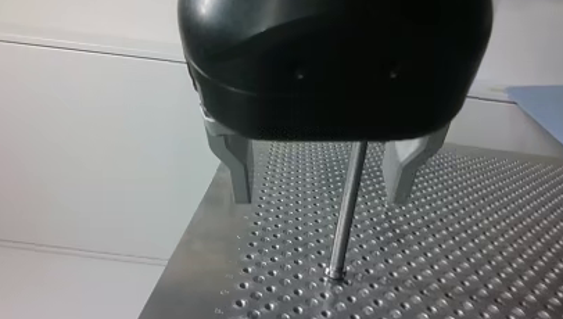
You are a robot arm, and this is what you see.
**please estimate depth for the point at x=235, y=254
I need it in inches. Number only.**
13.8

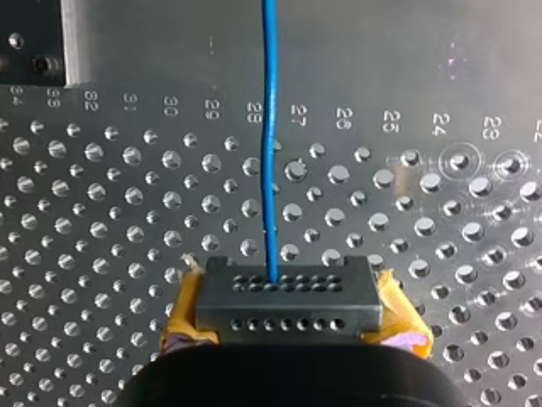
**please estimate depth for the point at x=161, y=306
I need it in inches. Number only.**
10.5

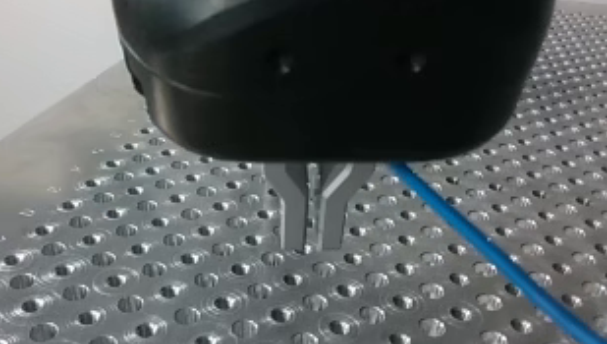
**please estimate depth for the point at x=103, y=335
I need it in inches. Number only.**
7.3

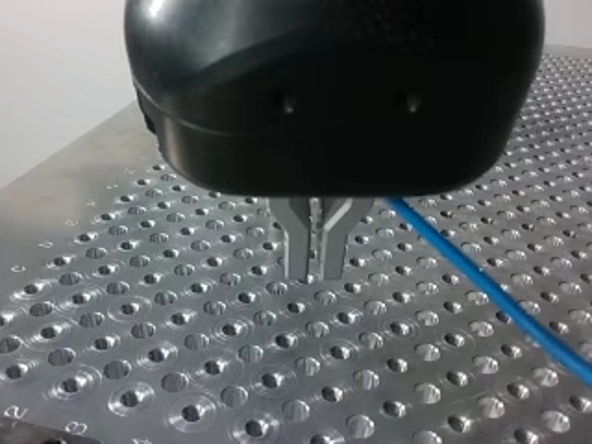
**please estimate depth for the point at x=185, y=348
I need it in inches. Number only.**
7.7

